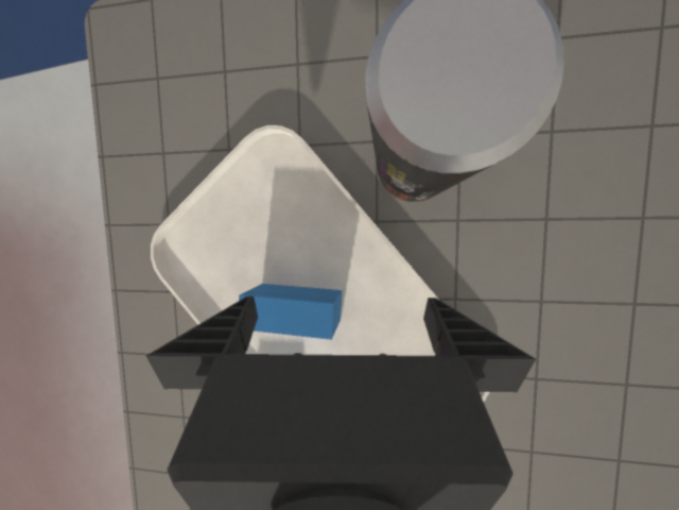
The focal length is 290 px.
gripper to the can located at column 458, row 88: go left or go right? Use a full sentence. Relative to the gripper, the can located at column 458, row 88 is on the right.
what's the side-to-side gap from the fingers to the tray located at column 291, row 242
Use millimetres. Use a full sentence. The side offset from the fingertips to the tray located at column 291, row 242 works out to 39 millimetres to the left.
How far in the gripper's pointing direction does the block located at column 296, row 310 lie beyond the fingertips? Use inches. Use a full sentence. Depth-wise, along the approach, the block located at column 296, row 310 lies in front of the fingers by 0.6 inches.
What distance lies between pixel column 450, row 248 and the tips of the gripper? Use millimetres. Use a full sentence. The distance separating pixel column 450, row 248 from the fingertips is 97 millimetres.
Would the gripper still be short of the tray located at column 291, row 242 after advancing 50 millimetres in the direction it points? yes
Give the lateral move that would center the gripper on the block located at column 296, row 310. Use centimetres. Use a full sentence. To be in line with the block located at column 296, row 310, the fingertips should slide 2.9 centimetres to the left.
